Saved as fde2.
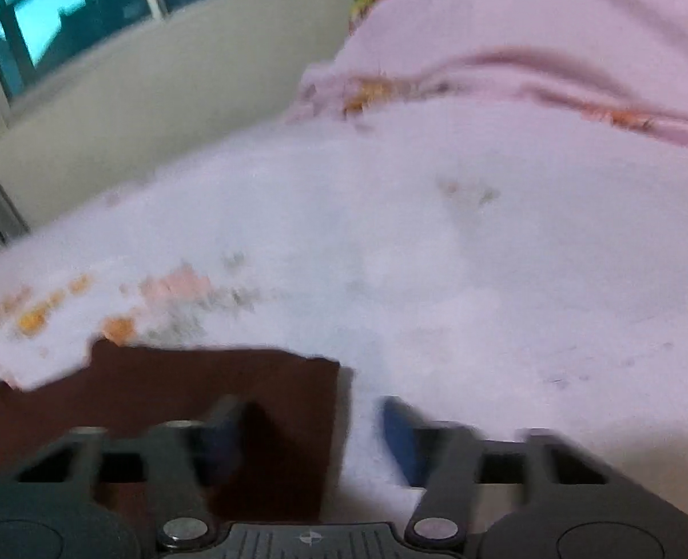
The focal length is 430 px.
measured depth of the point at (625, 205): 22.1 cm.
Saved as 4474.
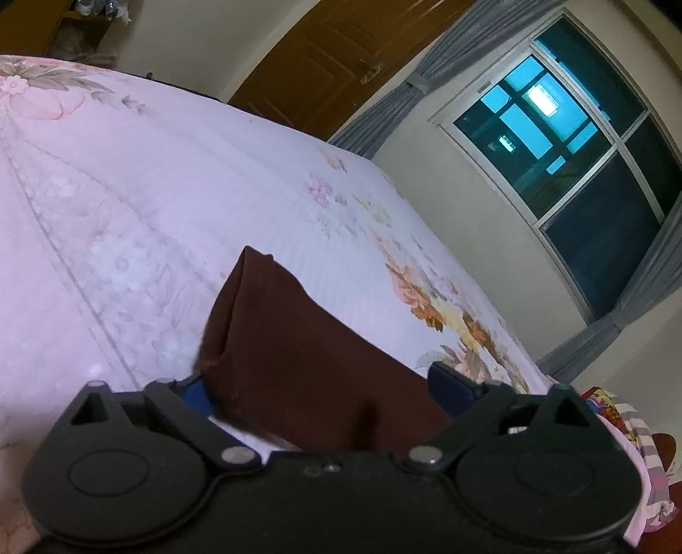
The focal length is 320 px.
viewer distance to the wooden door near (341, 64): 157.9 cm.
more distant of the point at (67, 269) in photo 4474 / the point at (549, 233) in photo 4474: The point at (549, 233) in photo 4474.
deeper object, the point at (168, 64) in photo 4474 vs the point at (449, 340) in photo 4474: The point at (168, 64) in photo 4474.
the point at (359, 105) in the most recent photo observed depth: 162.2 cm.
